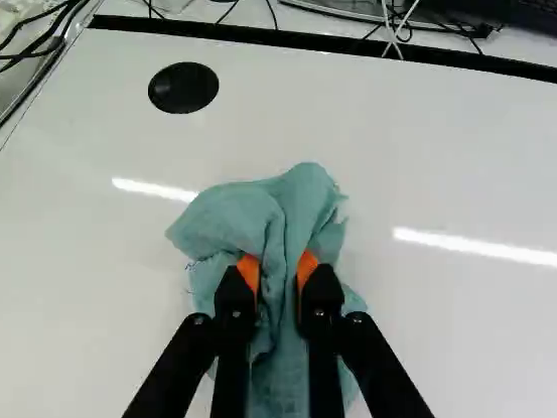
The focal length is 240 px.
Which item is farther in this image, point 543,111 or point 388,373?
point 543,111

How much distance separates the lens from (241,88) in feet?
0.998

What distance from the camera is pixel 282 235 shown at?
15.0 cm

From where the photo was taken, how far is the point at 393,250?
0.227 metres

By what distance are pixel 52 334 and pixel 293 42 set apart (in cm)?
42.6

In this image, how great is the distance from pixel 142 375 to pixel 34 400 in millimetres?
84

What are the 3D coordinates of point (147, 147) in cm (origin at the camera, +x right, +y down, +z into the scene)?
(-14.5, -6.8, 26.6)

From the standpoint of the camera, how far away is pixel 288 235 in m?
0.150

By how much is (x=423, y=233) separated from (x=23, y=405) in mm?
367

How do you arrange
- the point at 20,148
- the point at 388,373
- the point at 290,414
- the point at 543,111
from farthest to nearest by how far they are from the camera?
the point at 543,111 > the point at 20,148 > the point at 290,414 > the point at 388,373

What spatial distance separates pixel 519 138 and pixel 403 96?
143 mm

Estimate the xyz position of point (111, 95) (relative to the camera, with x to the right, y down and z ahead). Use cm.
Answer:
(-20.5, -13.9, 29.3)

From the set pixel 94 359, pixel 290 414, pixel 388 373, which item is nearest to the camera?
pixel 388 373

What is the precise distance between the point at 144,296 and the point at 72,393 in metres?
0.085

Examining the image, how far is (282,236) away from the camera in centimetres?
14.9

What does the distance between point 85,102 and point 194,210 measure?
24.3 cm

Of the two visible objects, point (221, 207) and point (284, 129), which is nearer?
point (221, 207)

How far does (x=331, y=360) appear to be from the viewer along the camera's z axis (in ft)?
0.331

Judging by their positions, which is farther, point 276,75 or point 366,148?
point 276,75

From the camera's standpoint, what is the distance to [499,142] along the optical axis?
0.278m

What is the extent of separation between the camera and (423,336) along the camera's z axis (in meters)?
0.198

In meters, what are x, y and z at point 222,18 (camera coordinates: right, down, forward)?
(-0.080, -0.267, 0.341)

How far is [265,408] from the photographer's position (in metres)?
0.137
